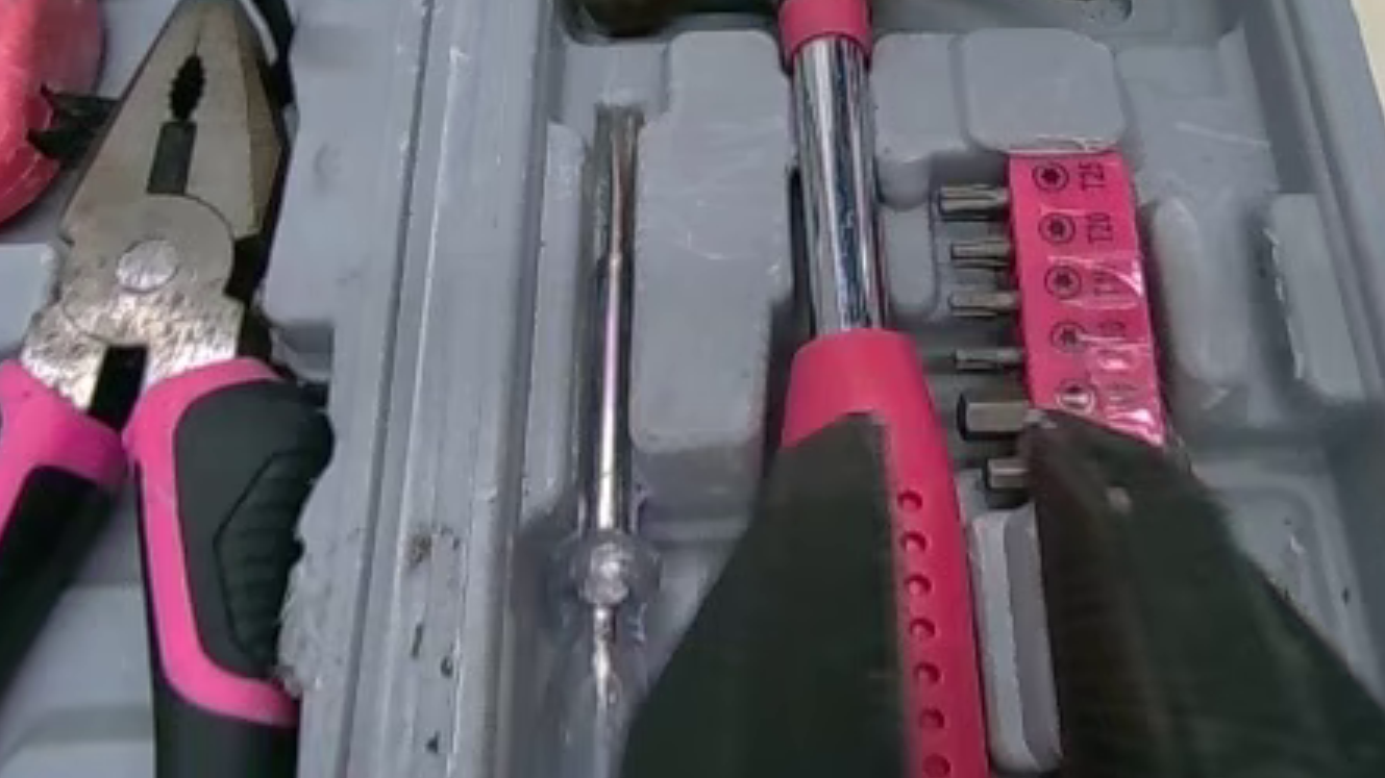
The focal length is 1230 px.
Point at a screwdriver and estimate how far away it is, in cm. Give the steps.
Location: (608, 570)
Edge pixels: (549, 586), (652, 596)
Apparent span = √((652 − 549)² + (596 − 586)²) = 103 px
Real span ≈ 1.2 cm
Depth = focal length × real span ÷ apparent span = 1230 × 1.2 ÷ 103 = 14.3 cm
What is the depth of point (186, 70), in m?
0.168
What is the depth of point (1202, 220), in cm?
16.6
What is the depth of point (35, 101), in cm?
16.7
